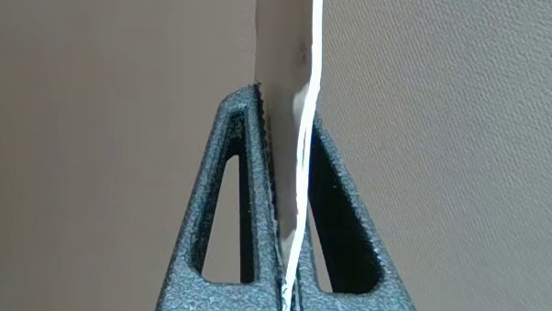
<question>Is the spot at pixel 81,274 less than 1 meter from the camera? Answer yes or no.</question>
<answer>yes</answer>
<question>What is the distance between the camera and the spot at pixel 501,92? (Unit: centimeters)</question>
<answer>approximately 21.4 centimeters</answer>
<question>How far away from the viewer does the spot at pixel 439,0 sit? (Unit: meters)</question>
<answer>approximately 0.214 meters</answer>
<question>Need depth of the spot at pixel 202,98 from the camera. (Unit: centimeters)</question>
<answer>approximately 30.7 centimeters</answer>
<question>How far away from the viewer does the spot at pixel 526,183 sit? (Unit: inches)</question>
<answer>approximately 8.7 inches</answer>
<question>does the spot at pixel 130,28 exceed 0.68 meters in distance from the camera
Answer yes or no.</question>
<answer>no</answer>
